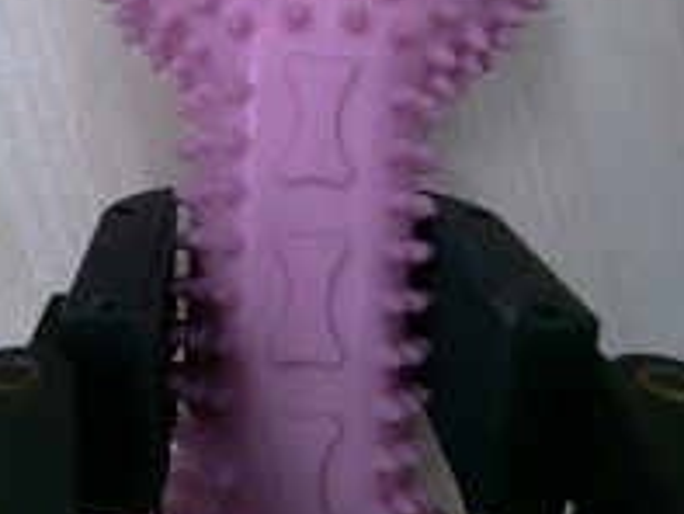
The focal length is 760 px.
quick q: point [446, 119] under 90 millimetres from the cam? no
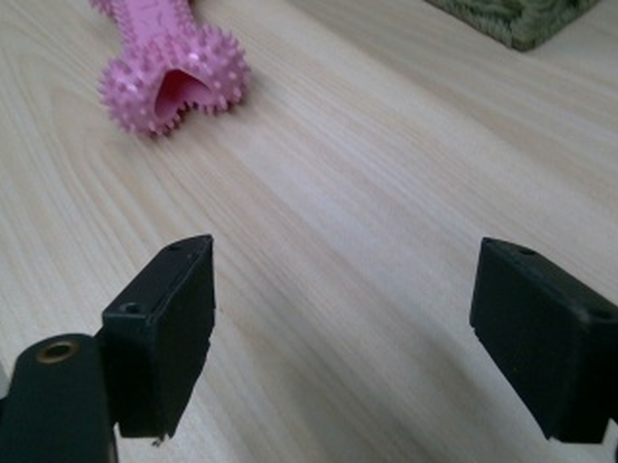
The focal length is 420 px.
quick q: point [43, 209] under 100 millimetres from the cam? no
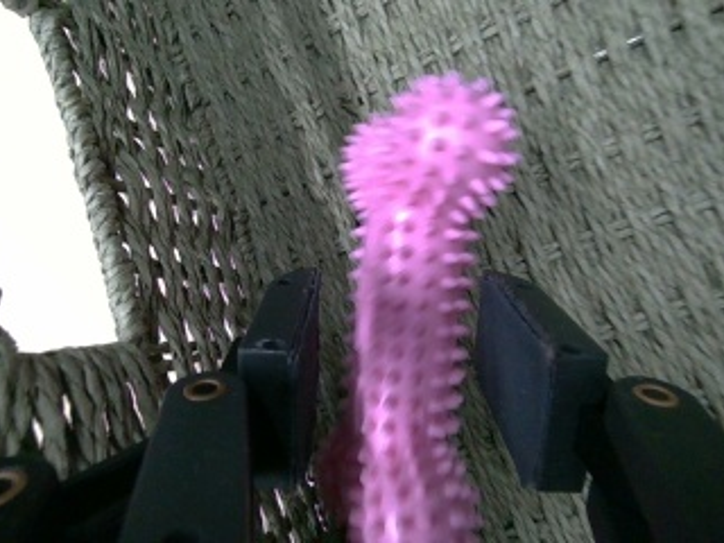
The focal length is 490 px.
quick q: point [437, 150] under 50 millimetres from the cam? no
